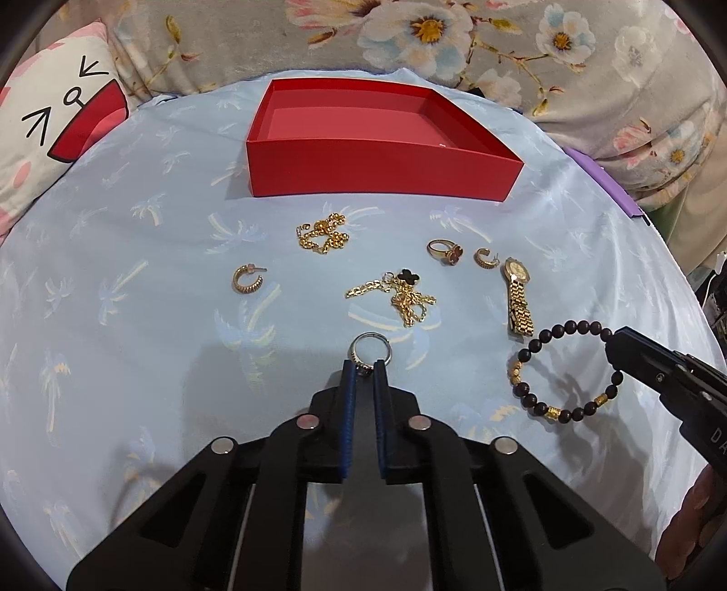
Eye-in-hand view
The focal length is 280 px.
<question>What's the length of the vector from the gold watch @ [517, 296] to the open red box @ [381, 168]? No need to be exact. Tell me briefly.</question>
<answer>Around 0.14 m.</answer>
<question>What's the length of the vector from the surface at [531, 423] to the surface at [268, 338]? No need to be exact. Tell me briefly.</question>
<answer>Around 0.15 m.</answer>
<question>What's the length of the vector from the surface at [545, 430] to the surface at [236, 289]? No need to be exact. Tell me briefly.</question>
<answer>Around 0.19 m.</answer>
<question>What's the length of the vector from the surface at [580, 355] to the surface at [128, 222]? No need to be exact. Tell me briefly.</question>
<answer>Around 0.36 m.</answer>
